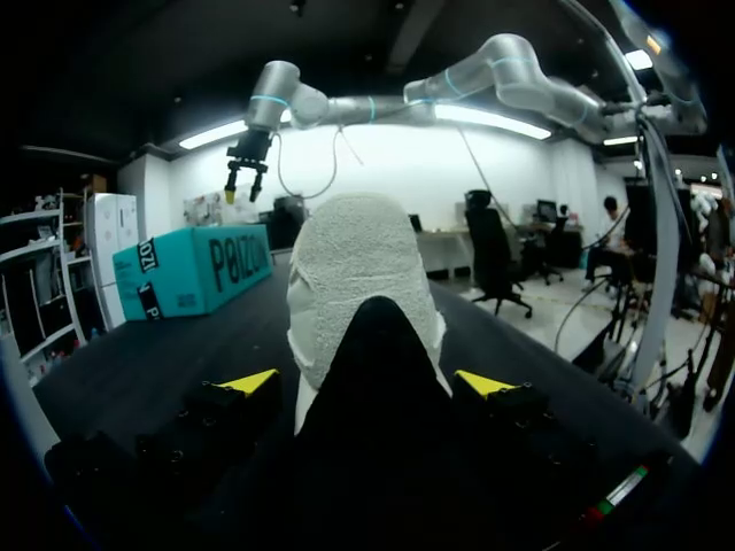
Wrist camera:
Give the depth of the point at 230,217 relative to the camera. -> About 2.64 m
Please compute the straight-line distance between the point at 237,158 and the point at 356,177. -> About 2.77 m
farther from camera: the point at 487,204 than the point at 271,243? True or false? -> False
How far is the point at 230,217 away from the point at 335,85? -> About 2.24 m
